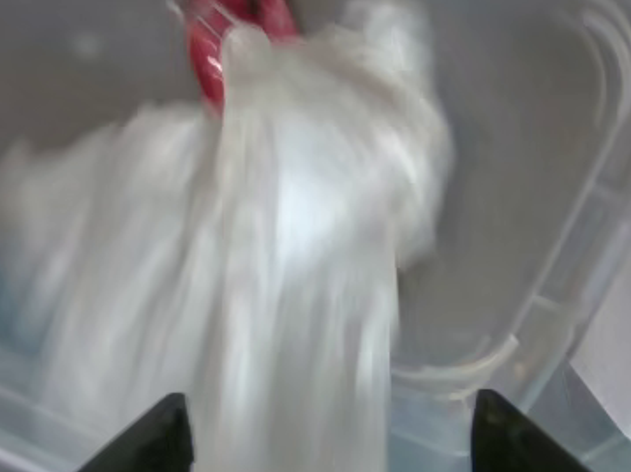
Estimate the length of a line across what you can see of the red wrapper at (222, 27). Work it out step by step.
True span ≈ 4.2 cm
Opposite edges: (186, 41), (288, 2)
Apparent span = √((288 − 186)² + (41 − 2)²) = 109 px
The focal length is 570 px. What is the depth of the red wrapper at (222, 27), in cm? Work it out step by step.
Depth = focal length × true span / apparent span = 570 × 4.2 / 109 = 22.0 cm
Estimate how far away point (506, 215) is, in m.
0.22
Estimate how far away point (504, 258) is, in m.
0.23
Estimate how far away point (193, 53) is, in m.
0.22
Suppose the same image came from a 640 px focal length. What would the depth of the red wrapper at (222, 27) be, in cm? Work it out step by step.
Depth = focal length × true span / apparent span = 640 × 4.2 / 109 = 24.7 cm
